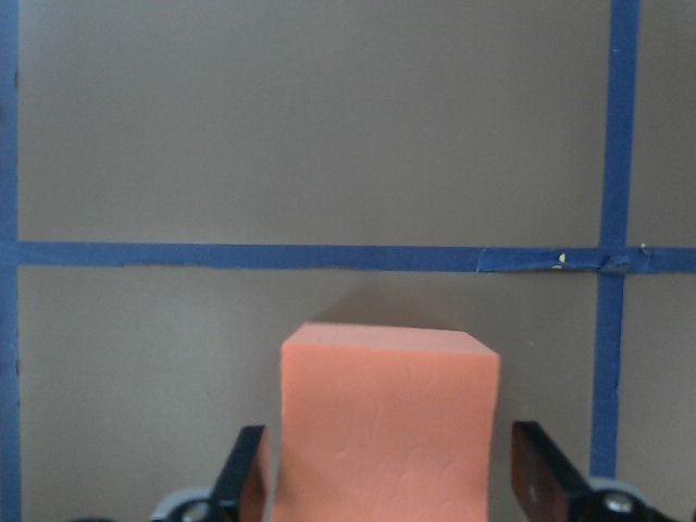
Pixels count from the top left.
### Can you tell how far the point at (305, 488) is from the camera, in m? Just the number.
0.14

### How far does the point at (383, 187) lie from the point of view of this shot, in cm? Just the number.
20

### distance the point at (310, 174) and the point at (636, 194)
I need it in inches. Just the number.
5

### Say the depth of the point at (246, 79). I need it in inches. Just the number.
8

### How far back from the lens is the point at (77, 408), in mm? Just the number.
208

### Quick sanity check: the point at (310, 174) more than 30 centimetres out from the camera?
no

